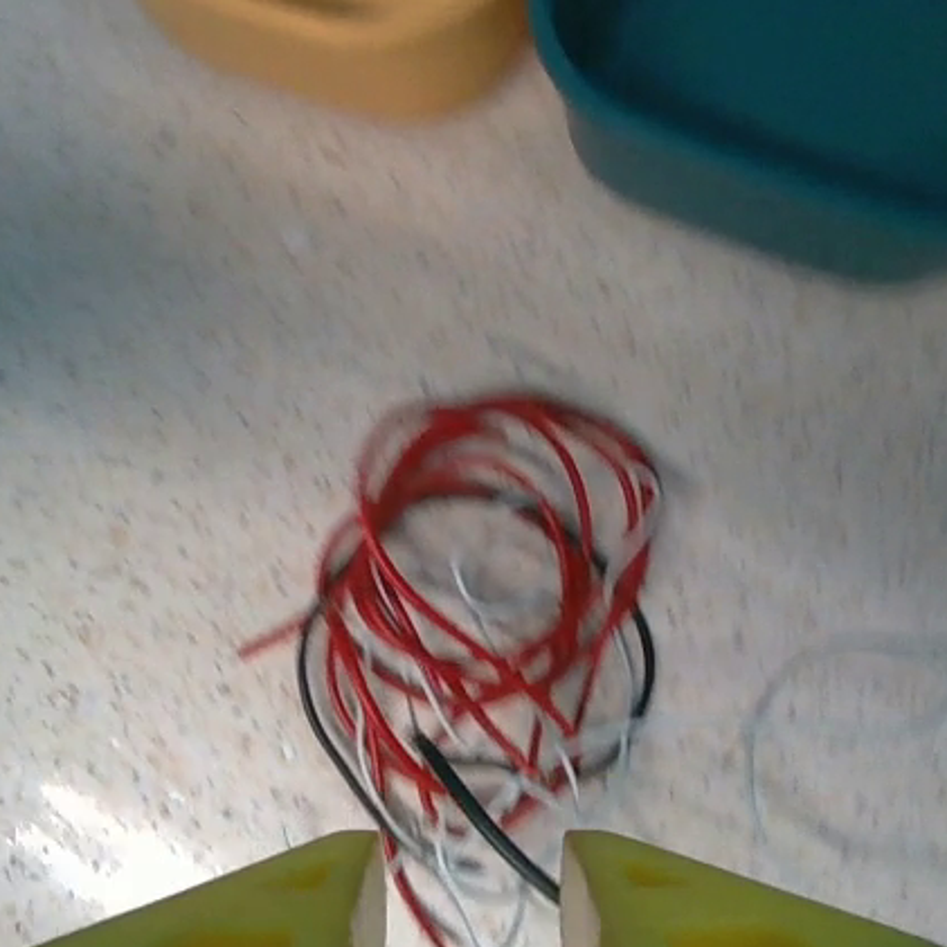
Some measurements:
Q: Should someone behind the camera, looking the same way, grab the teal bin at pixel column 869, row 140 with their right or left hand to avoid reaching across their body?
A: right
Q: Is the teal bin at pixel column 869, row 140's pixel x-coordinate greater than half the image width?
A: yes
